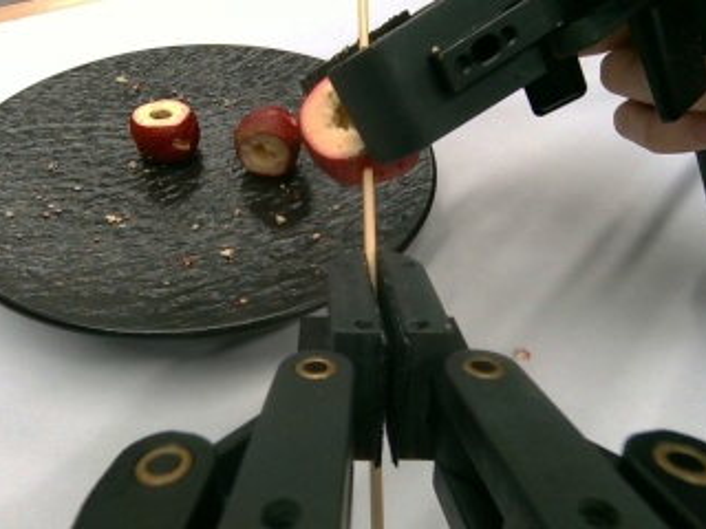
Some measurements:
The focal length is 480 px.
- How much further from the camera does the spot at pixel 557,137 appear to be than the plate at 20,221 in centimetres? Round it. Leave out the unit.
= 11
- Tell me the distance from the camera to the spot at pixel 453,98. Use centimetres. Round it. Leave out the unit.
= 11
- what depth is the spot at pixel 217,29 at
Use centimetres. Round it. Leave out the unit.
= 35
